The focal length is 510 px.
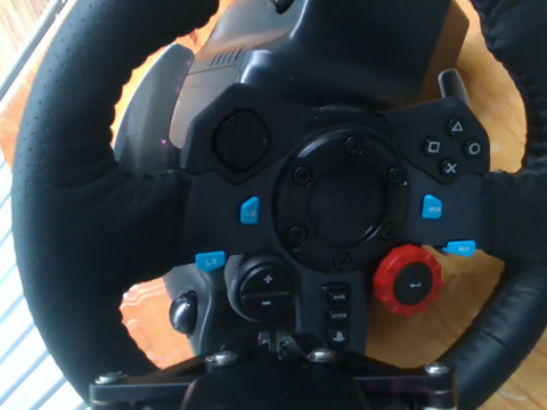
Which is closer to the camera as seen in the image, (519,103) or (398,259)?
(398,259)

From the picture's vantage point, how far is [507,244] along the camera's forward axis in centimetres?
23.0

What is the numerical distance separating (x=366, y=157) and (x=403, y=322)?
0.681ft

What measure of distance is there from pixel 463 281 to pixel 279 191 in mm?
211

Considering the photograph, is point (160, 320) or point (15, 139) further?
point (15, 139)

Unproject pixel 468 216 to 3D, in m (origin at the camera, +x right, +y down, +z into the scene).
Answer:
(0.089, 0.005, 0.234)

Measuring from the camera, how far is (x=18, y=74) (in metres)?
0.662

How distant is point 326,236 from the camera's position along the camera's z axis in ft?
0.722

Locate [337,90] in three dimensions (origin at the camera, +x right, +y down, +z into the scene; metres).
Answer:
(0.031, -0.055, 0.246)

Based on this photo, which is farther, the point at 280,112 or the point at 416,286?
the point at 416,286

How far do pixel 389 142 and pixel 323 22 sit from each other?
65mm

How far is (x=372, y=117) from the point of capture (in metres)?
0.215

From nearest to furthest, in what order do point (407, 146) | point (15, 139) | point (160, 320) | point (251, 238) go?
point (251, 238) < point (407, 146) < point (160, 320) < point (15, 139)

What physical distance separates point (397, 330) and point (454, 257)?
6.9 cm

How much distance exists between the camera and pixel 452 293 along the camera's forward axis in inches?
14.38

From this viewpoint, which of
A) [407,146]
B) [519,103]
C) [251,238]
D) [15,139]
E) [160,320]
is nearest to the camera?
[251,238]

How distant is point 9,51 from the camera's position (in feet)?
6.955

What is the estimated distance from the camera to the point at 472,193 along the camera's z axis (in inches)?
9.20

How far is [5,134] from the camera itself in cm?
65.8

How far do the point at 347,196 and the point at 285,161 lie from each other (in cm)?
3.3

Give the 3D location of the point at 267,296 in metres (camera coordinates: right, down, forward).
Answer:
(-0.003, 0.038, 0.213)

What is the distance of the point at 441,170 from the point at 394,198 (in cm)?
2.7

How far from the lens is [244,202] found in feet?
0.639
